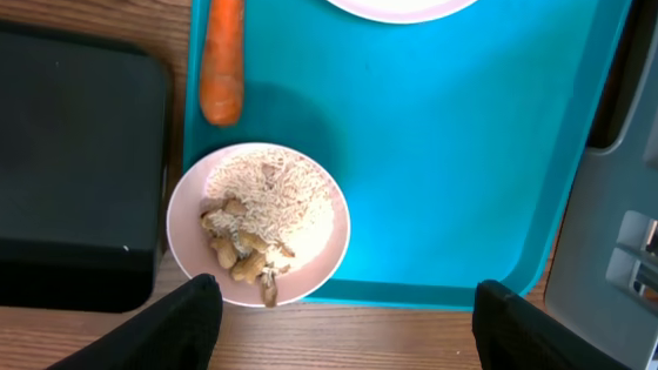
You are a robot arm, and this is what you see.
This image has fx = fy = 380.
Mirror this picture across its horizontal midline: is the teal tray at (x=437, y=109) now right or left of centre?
Right.
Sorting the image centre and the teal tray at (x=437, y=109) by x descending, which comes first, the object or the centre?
The object.
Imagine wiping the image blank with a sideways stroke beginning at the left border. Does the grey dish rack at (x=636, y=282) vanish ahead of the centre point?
No.
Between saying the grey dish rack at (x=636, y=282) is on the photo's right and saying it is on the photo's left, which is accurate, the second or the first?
The first.
